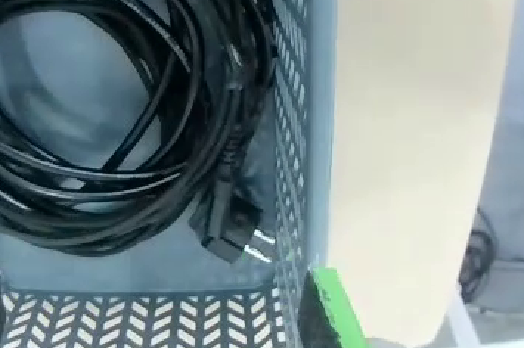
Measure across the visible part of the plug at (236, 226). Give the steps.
True span ≈ 3.5 cm
Edge pixels: (212, 251), (256, 207)
Apparent span = √((256 − 212)² + (251 − 207)²) = 62 px
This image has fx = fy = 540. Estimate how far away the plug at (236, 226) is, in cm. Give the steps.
Distance from the camera = focal length × true span ÷ apparent span = 540 × 3.5 ÷ 62 = 30.5 cm
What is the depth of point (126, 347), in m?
0.318
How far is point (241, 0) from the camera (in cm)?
25.0
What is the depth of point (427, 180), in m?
0.320
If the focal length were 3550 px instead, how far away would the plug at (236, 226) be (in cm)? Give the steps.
Distance from the camera = focal length × true span ÷ apparent span = 3550 × 3.5 ÷ 62 = 200.4 cm
